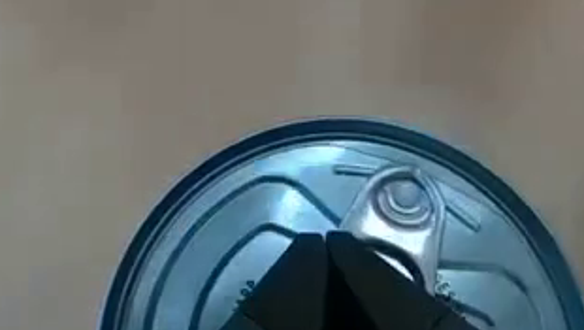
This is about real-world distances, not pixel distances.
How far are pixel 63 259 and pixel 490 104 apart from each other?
98 mm

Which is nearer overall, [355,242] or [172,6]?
[355,242]

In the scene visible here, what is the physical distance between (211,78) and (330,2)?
1.27 inches

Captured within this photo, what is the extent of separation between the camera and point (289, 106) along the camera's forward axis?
134 millimetres

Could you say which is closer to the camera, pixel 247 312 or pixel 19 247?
pixel 247 312

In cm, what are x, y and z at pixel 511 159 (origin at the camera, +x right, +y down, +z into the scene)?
(4.7, -0.1, 13.2)

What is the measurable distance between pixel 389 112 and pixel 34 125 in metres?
0.077

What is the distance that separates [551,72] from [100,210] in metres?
0.103

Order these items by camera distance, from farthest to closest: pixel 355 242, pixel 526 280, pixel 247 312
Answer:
1. pixel 526 280
2. pixel 355 242
3. pixel 247 312

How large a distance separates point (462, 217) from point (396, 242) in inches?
0.59

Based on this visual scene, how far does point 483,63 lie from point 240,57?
54 mm

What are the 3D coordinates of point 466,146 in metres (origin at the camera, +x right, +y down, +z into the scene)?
(0.037, -0.004, 0.133)

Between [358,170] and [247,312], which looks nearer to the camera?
[247,312]

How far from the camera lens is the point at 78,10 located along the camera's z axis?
0.137m

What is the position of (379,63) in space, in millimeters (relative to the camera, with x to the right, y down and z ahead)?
(19, -23, 137)

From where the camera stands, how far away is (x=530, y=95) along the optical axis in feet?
0.446

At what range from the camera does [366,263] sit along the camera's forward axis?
0.092 m

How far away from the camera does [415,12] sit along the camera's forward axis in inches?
5.50

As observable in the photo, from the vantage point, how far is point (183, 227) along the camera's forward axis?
0.130 meters

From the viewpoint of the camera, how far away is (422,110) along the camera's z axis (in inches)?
5.29

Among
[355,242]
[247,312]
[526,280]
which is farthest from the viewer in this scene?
[526,280]

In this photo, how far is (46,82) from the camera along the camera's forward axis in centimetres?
13.4

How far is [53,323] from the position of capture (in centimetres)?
12.5
